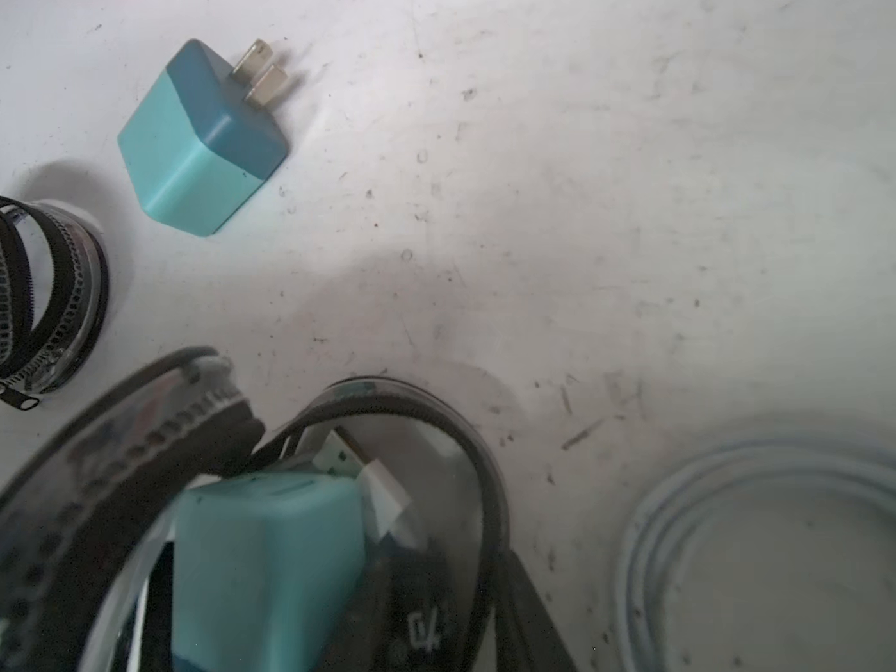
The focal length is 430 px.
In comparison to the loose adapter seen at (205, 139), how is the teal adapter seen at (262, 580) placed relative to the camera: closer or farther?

closer

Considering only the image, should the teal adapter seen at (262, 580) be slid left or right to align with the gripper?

right

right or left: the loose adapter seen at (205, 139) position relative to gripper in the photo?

left

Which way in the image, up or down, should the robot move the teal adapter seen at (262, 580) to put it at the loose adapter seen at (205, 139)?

up

